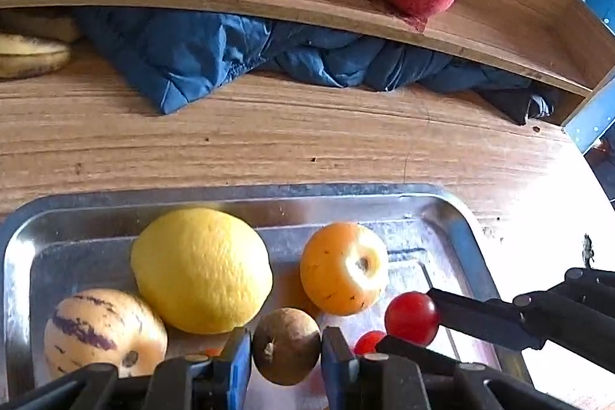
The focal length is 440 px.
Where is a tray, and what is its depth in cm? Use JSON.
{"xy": [59, 245], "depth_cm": 21.0}
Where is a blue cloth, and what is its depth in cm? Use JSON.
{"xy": [170, 54], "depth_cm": 27.2}
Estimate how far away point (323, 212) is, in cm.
26.8
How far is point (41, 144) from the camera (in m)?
0.24
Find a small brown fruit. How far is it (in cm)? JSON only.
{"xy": [286, 341], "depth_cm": 14.1}
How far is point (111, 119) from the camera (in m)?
0.26
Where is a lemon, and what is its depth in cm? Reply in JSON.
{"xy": [200, 267], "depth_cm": 17.7}
